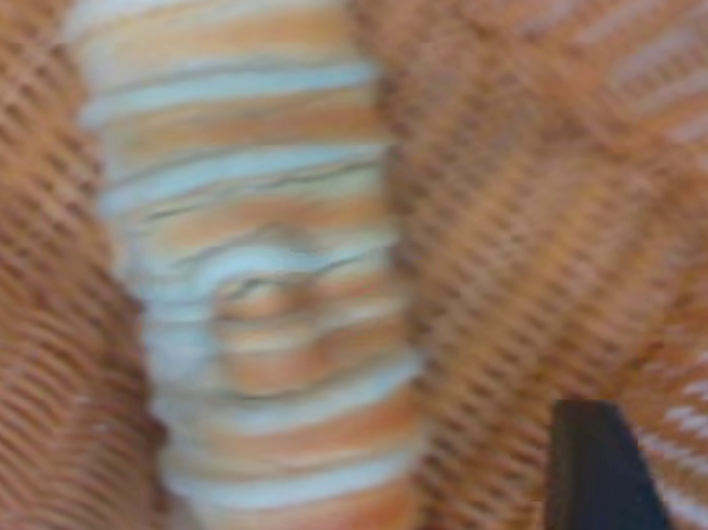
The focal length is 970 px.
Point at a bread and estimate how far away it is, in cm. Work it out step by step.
Pixel: (233, 118)
Edges: (115, 269), (389, 213)
Apparent size = sqrt((389 - 115)^2 + (269 - 213)^2) = 280 px
Physical size ≈ 6.1 cm
Depth = focal length * physical size / apparent size = 970 * 6.1 / 280 = 21.1 cm
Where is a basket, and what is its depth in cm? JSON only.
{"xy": [614, 29], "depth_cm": 23.5}
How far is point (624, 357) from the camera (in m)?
0.26
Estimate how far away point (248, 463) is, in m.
0.20
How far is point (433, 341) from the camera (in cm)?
25.6
